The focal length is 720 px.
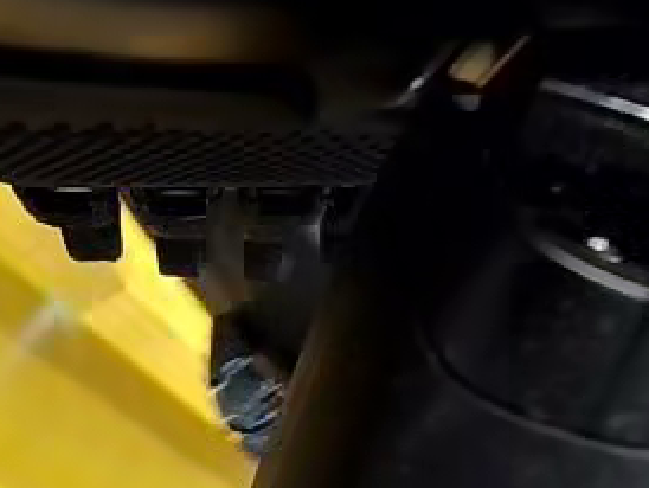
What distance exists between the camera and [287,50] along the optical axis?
63 mm

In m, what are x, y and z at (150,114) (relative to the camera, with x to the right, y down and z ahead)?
(-0.017, -0.012, 0.068)

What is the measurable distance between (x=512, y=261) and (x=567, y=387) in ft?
0.043

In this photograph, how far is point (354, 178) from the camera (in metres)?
0.079

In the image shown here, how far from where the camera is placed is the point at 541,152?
2.65 inches

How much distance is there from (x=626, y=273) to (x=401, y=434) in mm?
26

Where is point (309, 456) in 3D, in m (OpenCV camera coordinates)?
(-0.002, 0.024, 0.079)

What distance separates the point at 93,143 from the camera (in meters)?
0.074

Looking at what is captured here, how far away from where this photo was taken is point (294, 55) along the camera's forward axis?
63 mm

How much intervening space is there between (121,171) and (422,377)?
40mm

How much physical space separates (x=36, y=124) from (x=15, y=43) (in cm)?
1.2

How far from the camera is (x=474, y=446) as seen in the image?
72mm

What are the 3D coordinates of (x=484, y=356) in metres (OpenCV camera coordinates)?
(0.015, 0.011, 0.069)

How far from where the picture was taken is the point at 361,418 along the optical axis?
0.243ft

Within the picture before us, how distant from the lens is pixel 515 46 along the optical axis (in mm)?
69

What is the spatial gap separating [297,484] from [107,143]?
4.3cm

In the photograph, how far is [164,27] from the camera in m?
0.059
